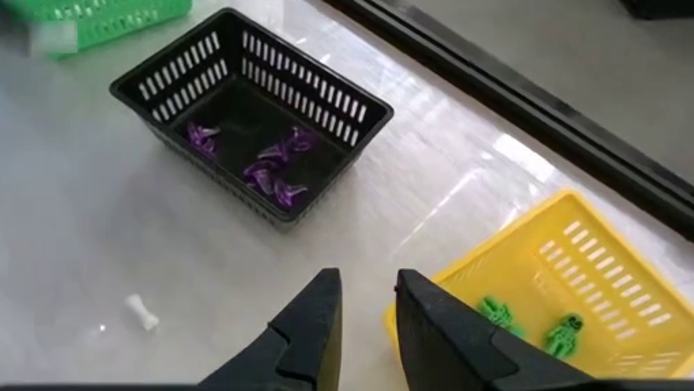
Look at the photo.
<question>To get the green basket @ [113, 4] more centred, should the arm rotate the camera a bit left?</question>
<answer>yes</answer>
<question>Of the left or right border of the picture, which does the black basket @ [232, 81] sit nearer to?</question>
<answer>left</answer>
